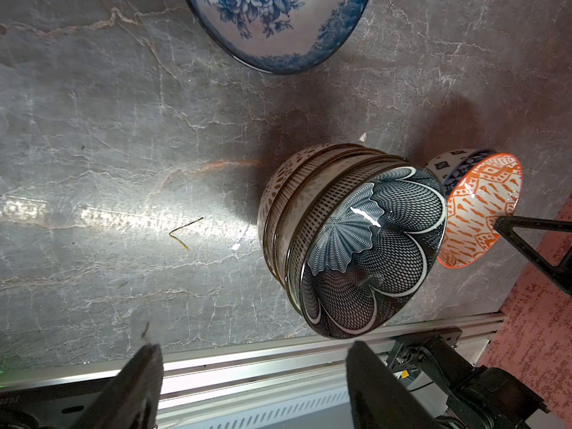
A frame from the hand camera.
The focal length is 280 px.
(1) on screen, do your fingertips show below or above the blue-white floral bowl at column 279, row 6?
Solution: Below.
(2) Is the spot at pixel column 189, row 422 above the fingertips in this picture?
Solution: No.
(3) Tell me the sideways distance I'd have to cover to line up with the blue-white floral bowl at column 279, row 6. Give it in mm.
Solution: 18 mm right.
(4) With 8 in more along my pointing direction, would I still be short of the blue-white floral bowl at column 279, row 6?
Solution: no
